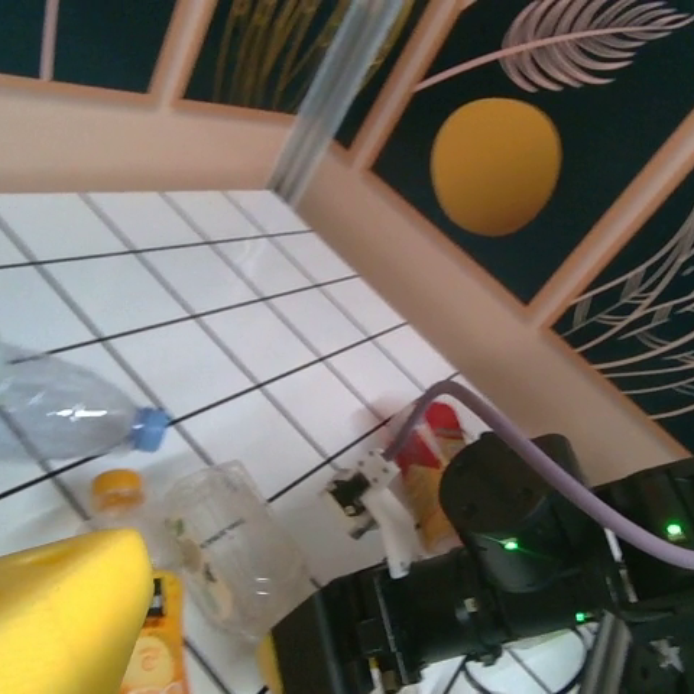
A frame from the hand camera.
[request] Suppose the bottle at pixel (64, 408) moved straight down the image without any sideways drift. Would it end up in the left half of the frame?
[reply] yes
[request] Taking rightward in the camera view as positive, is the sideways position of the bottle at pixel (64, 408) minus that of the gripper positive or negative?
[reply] negative
